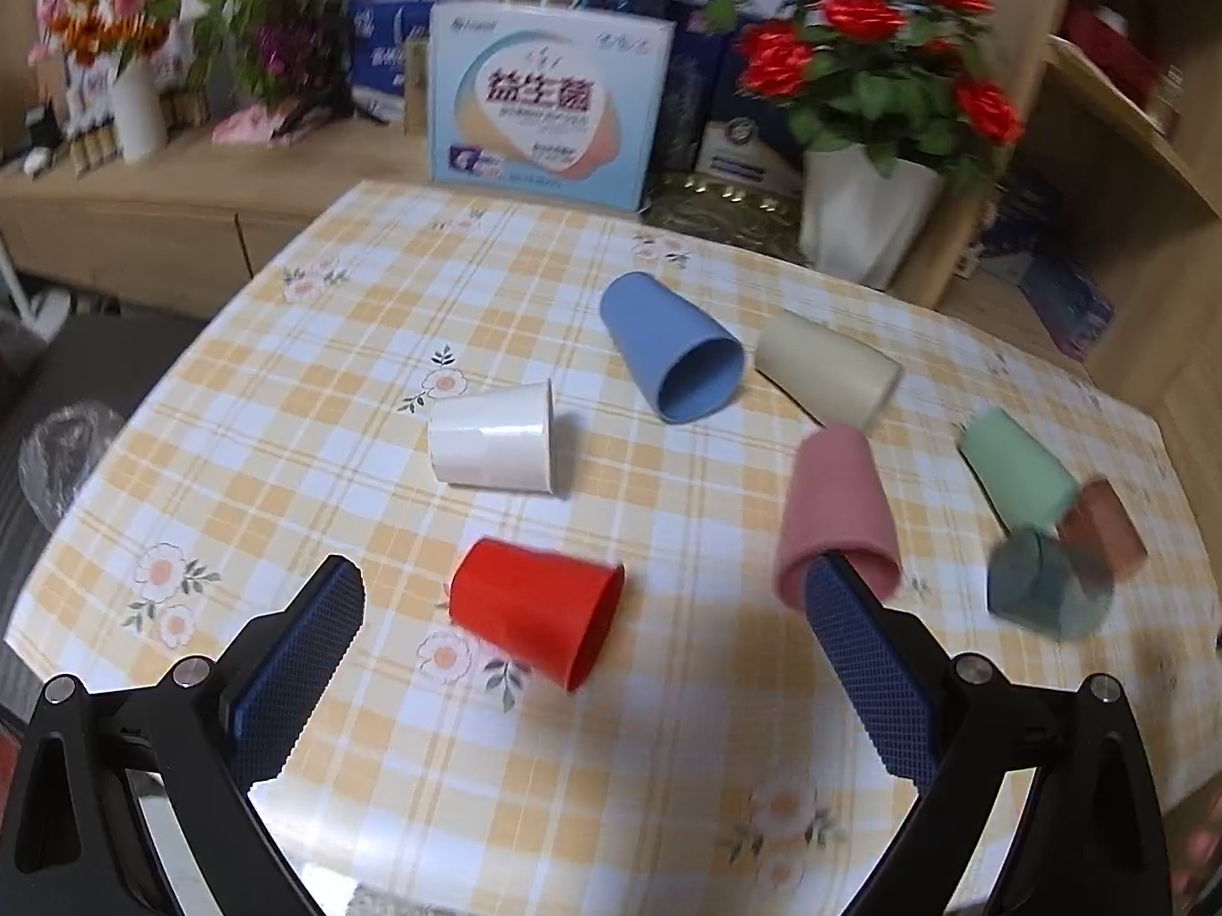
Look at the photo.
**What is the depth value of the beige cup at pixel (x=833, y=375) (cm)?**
Approximately 35.5 cm.

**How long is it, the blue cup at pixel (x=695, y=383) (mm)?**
It measures roughly 121 mm.

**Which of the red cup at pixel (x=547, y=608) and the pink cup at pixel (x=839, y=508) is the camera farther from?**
That's the pink cup.

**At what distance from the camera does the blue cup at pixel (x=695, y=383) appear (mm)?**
It's roughly 388 mm from the lens.

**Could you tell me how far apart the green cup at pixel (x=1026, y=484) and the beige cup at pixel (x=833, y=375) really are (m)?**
About 0.185 m, straight-line.

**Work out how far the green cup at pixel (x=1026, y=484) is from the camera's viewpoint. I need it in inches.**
Estimated at 12.2 in.

